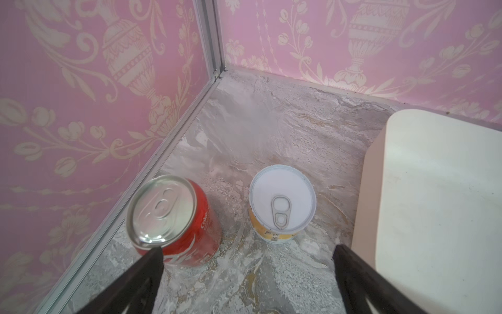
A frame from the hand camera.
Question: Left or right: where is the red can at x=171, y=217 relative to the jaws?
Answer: Left, I think.

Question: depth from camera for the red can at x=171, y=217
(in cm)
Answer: Approximately 13.4 cm.

